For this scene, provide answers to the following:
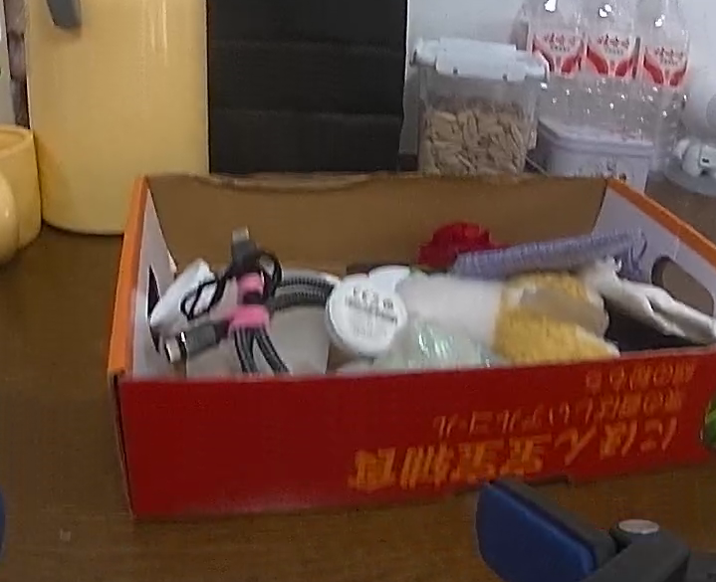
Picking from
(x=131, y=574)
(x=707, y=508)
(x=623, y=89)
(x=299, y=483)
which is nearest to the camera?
(x=131, y=574)

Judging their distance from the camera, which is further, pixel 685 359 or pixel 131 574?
pixel 685 359

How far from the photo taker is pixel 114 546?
26.7cm

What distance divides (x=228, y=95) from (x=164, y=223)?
0.745 feet

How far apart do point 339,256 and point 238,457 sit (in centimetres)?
24.3

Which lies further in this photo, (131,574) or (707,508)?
(707,508)

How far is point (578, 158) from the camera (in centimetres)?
66.5

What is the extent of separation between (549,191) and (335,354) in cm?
24.2

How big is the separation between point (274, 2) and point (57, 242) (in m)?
0.280

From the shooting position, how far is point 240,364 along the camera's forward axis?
31.5 cm

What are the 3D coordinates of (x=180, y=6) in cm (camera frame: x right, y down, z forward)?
(-12.2, -20.5, 49.4)

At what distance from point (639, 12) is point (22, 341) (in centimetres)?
68.0

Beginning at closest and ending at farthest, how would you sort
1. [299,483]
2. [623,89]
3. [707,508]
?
[299,483] → [707,508] → [623,89]

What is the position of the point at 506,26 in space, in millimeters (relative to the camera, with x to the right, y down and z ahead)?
(162, -275, 738)

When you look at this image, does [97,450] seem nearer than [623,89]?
Yes

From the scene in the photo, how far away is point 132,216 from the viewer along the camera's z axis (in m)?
0.380

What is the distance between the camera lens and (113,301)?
1.449 ft

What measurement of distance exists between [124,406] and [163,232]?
0.748ft

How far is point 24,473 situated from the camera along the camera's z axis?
29.7 cm

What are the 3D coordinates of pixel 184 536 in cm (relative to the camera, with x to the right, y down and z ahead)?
(-6.6, 9.7, 27.6)

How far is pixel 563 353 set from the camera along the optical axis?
1.073 ft

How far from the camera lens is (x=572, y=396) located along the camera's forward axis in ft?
0.956

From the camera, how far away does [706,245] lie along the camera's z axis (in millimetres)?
413
